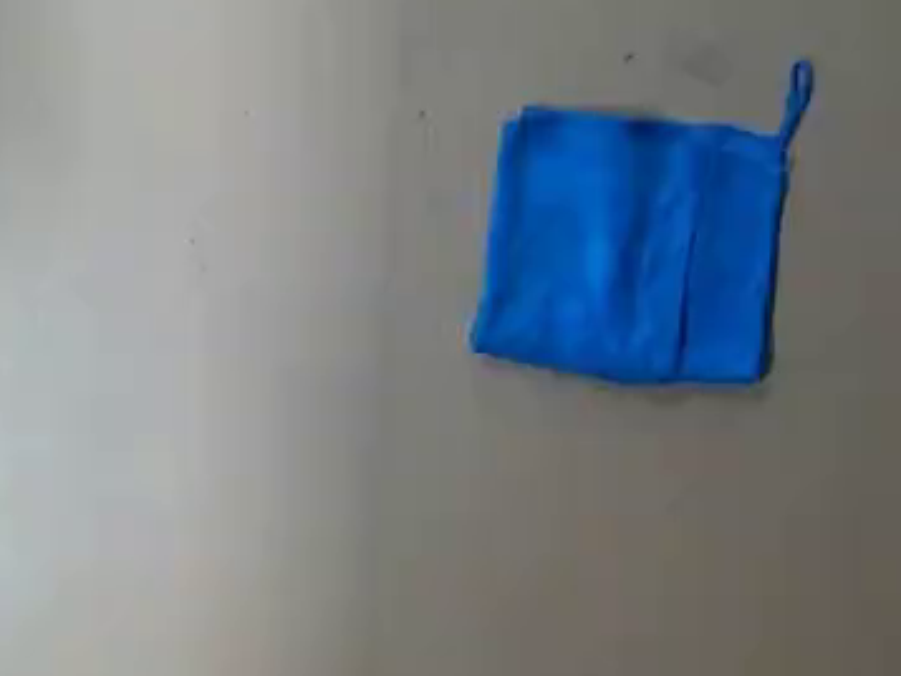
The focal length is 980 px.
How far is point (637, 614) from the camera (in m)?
0.609
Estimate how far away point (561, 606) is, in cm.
60.9
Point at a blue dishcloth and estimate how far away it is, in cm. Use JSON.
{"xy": [634, 228], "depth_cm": 56.9}
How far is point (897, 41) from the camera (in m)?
0.555
